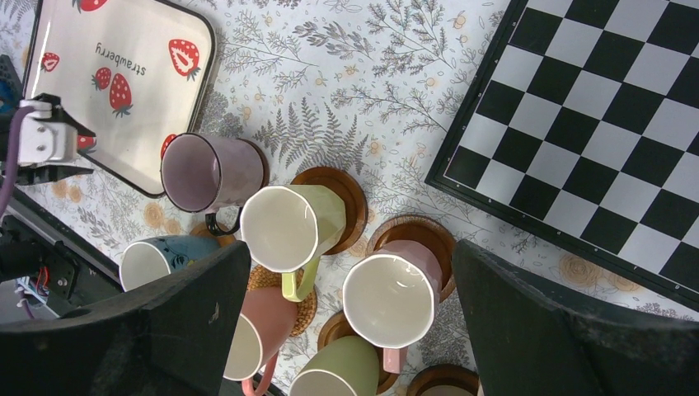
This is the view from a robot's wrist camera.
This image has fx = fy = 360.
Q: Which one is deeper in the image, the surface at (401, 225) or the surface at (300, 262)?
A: The surface at (401, 225)
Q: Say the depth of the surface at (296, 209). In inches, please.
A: 15.9in
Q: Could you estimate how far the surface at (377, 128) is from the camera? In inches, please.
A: 16.5in
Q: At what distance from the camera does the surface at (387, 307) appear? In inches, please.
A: 13.8in
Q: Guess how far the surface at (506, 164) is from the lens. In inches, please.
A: 14.1in
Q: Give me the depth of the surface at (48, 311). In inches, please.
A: 25.5in
